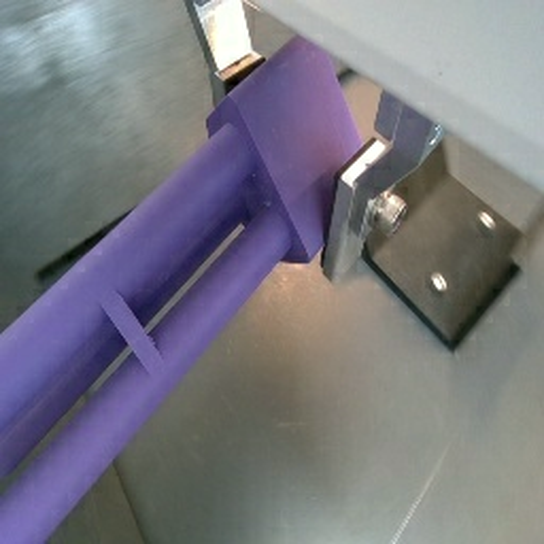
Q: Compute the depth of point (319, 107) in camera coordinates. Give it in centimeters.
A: 13.0 centimeters
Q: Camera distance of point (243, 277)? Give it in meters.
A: 0.114 meters
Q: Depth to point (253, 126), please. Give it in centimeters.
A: 11.6 centimeters
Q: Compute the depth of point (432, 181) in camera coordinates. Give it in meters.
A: 0.297 meters
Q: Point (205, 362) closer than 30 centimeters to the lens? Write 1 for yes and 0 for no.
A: 1
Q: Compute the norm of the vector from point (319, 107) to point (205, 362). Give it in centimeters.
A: 14.6 centimeters
